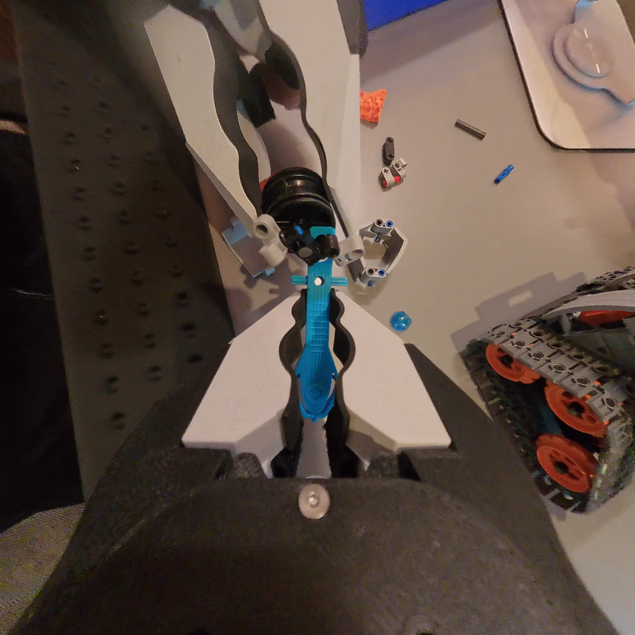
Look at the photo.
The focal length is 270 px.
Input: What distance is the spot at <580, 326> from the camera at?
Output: ~18.6 cm
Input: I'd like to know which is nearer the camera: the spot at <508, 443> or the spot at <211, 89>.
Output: the spot at <508, 443>
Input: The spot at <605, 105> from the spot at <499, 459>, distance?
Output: ~44.5 cm
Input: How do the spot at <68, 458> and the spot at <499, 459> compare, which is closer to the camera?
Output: the spot at <499, 459>
